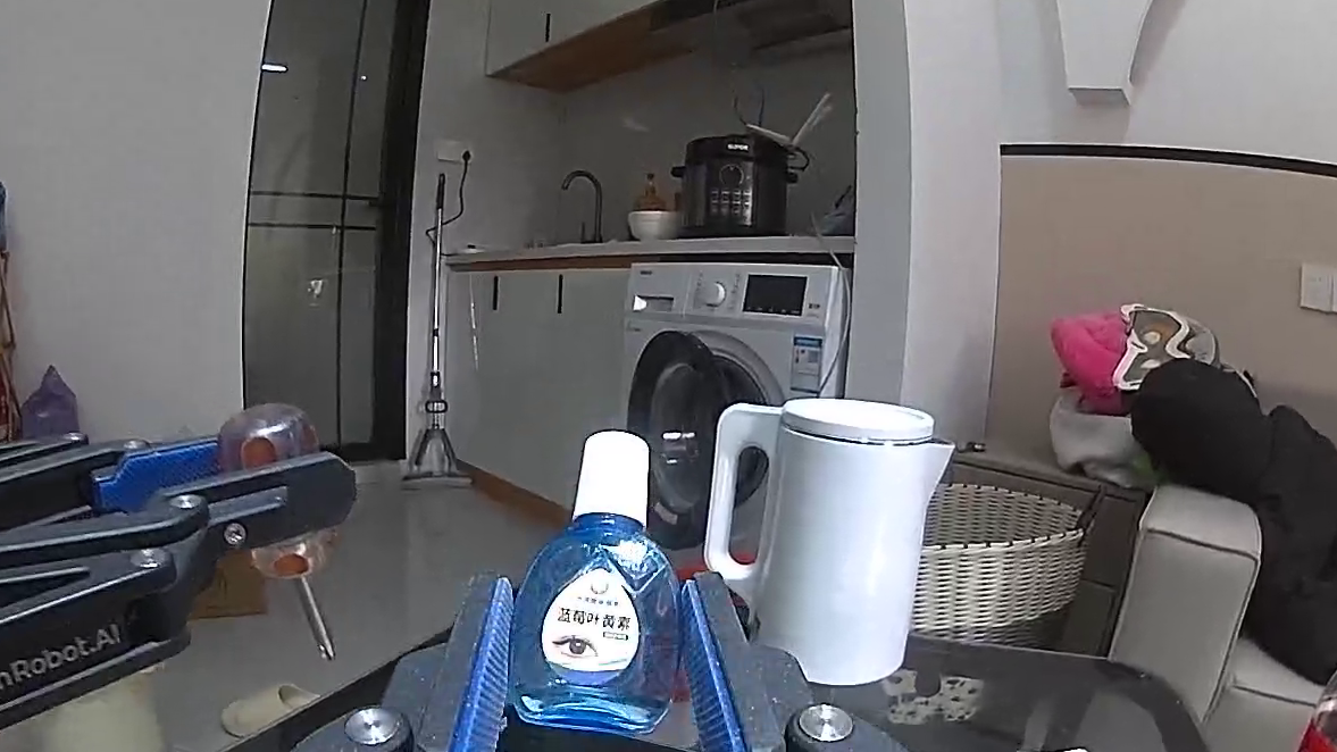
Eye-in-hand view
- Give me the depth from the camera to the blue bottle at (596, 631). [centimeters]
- The z-distance from the camera to the blue bottle at (596, 631) is 11.1 cm.
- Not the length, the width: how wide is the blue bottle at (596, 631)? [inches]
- Side to side, the width of the blue bottle at (596, 631) is about 1.0 in.
